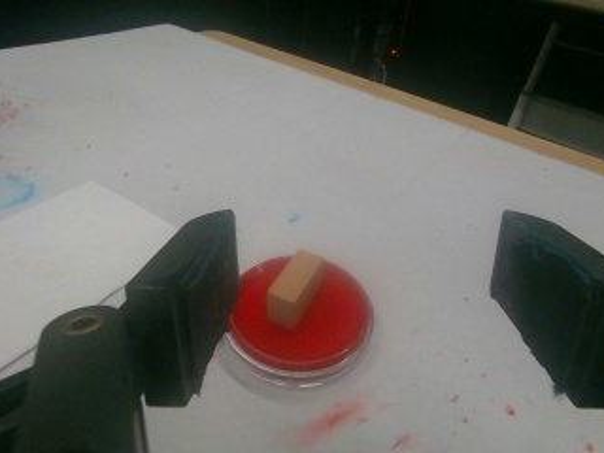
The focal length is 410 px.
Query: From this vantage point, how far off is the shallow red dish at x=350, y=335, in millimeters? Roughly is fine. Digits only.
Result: 206
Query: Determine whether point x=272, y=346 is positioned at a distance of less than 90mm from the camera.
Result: No
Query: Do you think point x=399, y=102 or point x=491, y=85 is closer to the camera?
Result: point x=399, y=102
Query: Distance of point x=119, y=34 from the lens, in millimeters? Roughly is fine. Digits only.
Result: 608
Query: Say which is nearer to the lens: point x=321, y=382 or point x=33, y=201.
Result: point x=321, y=382
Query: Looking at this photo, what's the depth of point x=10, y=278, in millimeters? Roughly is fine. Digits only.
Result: 240
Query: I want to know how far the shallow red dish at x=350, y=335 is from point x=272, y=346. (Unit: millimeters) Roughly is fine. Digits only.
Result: 39
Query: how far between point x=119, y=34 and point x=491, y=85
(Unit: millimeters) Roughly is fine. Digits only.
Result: 1389
